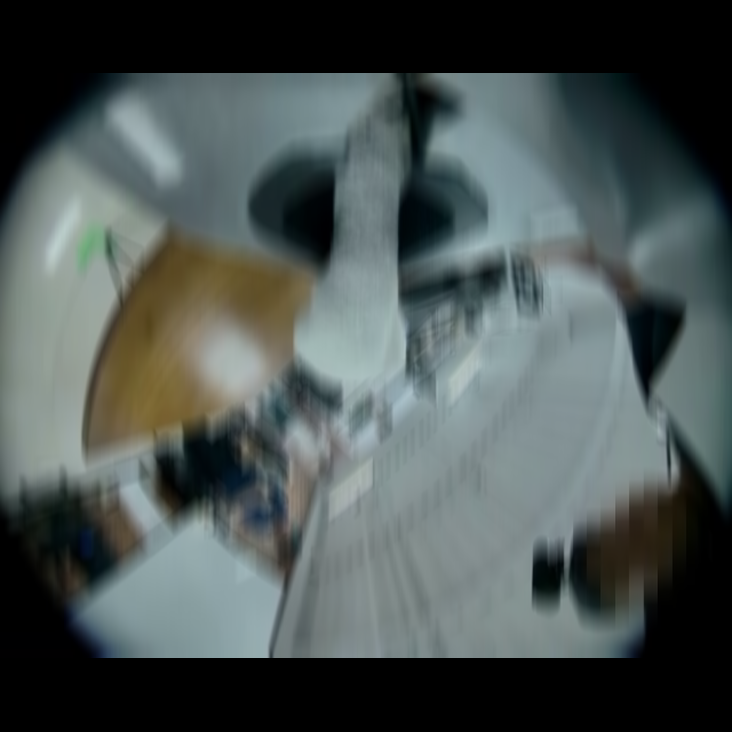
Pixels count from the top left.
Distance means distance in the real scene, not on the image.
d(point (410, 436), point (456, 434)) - 1.20 metres
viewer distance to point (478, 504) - 1.39 metres
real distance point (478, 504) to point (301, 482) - 3.84 metres
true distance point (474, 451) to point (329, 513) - 3.53 metres
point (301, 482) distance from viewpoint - 3.63 metres
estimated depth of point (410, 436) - 3.64 metres
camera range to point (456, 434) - 2.66 metres
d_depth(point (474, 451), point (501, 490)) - 0.76 metres
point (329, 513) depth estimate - 3.32 metres
